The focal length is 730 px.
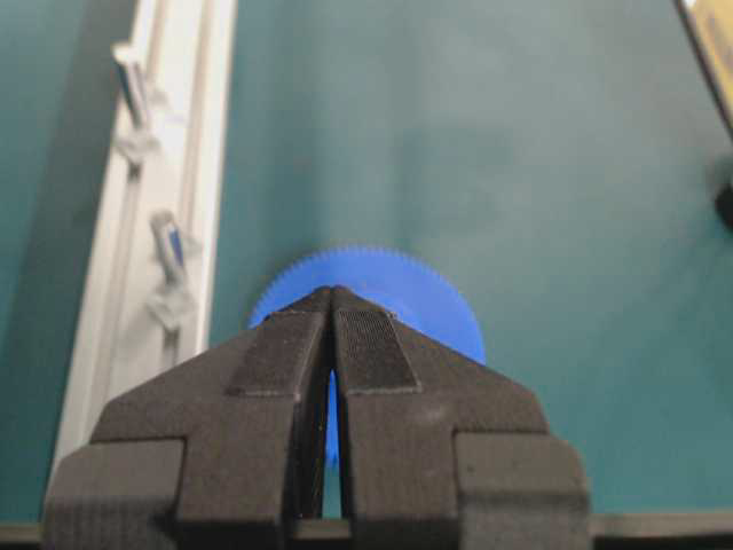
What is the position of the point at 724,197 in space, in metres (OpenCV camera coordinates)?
(0.253, -0.049, 0.495)

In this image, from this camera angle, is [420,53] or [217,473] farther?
[420,53]

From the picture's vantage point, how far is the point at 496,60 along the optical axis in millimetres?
551

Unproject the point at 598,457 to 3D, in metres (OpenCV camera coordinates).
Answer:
(0.132, 0.102, 0.394)

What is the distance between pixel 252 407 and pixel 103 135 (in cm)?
42.2

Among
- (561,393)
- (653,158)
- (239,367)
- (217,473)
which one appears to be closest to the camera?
(217,473)

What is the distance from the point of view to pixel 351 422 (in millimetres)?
95

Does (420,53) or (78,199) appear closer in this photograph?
(78,199)

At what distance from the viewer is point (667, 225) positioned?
1.580ft

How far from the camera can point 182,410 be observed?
94 mm

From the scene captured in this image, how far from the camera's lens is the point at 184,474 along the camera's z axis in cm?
8.8

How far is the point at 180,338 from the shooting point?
1.245ft

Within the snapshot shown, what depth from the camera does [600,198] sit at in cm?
48.9

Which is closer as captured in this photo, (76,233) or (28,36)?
(76,233)

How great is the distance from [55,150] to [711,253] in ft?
1.407

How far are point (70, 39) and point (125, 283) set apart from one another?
23.1cm

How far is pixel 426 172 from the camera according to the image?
486mm

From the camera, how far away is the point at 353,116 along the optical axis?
0.506 metres

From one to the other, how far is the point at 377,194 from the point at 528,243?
0.101m

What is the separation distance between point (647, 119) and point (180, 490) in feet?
1.710

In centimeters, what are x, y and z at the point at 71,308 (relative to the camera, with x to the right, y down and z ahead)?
(-15.7, 2.2, 40.7)

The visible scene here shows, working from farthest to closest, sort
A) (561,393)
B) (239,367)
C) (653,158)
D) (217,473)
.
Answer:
(653,158) > (561,393) > (239,367) > (217,473)

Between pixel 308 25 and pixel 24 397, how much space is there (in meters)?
0.334
